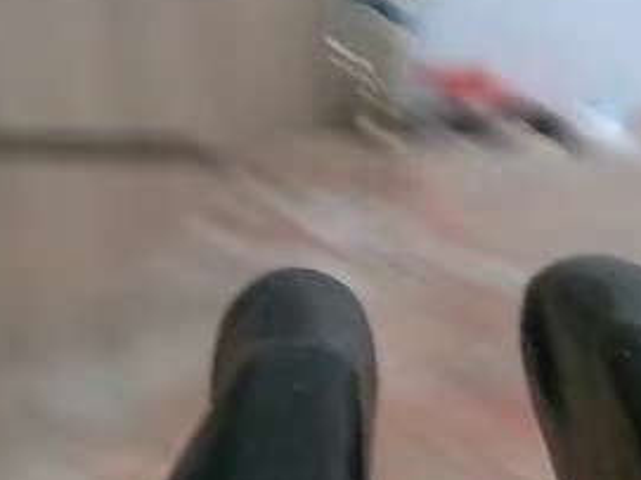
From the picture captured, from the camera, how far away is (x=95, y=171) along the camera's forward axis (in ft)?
2.993

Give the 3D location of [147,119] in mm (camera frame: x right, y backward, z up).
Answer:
(-156, -888, 107)

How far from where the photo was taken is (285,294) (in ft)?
0.314

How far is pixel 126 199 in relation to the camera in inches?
36.03

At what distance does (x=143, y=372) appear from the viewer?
385 mm

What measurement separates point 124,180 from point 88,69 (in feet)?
0.339

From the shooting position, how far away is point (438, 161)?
76.7 centimetres

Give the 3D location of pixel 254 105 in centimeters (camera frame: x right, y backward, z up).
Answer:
(-6.5, -96.8, 13.1)

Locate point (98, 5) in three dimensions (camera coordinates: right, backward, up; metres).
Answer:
(-0.194, -0.865, 0.201)

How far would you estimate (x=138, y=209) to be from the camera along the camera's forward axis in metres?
0.916

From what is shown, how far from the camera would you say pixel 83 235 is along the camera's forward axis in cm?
93.5

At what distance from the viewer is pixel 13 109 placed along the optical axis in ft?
2.977

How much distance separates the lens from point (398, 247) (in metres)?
0.551
